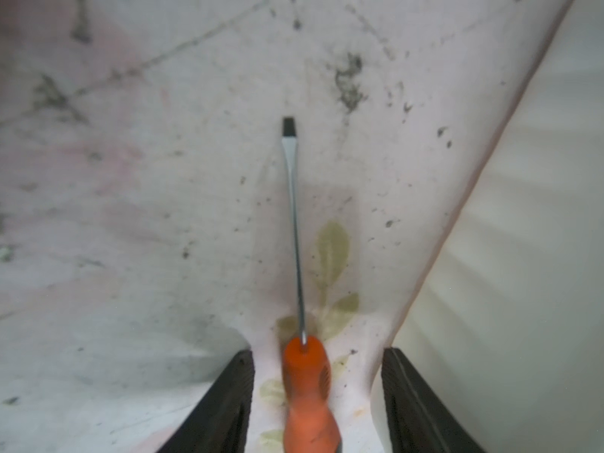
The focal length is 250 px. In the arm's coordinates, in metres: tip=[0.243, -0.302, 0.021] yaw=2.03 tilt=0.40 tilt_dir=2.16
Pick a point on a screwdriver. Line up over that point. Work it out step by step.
Screwdriver: pixel (311, 435)
Going straight down, the gripper lands at: (318, 364)
Error right in the image ≈ -0.006 m
Error up in the image ≈ -0.027 m
Image right, in the arm's axes = (cos(yaw), sin(yaw)) = (cos(2.03), sin(2.03)) = (-0.443, 0.896)
Image up, in the arm's axes = (-sin(yaw), cos(yaw)) = (-0.896, -0.443)
Move = error right × image right + error up × image up = -0.006 × (-0.443, 0.896) + (-0.027) × (-0.896, -0.443) = (0.027, 0.007) m
Target = tip + move = (0.243, -0.302) + (0.027, 0.007) = (0.270, -0.295) m
Distance to move = √(0.027² + 0.007²) = 0.028 m
Lined up already (within 0.02 m)? 0.028 ≥ 0.02, so no
